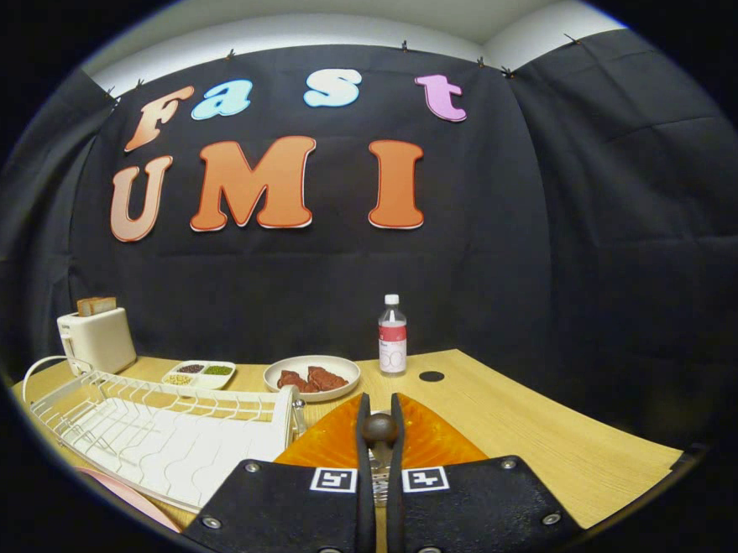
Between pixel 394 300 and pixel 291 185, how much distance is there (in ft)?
1.51

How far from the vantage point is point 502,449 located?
244mm

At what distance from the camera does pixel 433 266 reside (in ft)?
2.54

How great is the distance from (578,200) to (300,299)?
96.2 centimetres

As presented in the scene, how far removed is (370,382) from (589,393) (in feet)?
2.71

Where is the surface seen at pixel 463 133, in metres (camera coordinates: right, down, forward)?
(0.327, -0.577, 0.802)

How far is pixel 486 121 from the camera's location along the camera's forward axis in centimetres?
78.9

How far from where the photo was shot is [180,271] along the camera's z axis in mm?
656

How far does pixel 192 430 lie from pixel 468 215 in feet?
2.96

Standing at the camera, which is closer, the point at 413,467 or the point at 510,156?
the point at 413,467

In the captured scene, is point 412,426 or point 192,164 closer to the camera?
point 412,426

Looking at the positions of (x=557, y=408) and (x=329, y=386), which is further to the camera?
(x=329, y=386)

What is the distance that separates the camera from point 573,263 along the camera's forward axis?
74.3cm

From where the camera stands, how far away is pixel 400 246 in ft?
2.49

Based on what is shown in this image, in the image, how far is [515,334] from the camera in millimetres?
784

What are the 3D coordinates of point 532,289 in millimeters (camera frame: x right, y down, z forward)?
(531, 45, 782)

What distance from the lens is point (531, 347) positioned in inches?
30.84

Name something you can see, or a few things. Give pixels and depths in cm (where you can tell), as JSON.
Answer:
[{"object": "orange plate", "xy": [328, 451], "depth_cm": 7.9}, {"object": "white dish rack", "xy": [160, 439]}, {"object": "spoon", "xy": [379, 428], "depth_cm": 9.4}, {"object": "toaster", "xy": [96, 338]}, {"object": "bottle", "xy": [392, 336], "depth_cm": 54.4}, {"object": "small divided dish", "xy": [199, 373], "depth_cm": 48.9}]
